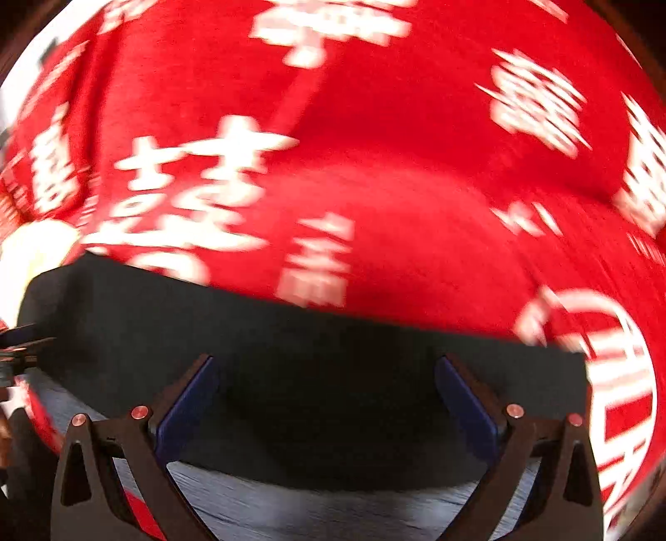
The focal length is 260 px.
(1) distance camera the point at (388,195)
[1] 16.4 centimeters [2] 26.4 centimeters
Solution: [2]
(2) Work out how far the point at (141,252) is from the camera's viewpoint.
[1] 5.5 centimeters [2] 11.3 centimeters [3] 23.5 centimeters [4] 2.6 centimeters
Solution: [3]
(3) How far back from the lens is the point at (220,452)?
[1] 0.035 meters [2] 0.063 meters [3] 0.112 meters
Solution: [3]
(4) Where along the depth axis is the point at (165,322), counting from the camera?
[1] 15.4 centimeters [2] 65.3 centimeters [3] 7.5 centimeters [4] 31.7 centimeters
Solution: [1]
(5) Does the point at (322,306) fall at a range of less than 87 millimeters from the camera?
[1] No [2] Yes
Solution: [1]
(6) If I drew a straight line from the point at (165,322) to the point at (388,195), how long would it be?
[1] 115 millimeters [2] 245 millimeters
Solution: [2]
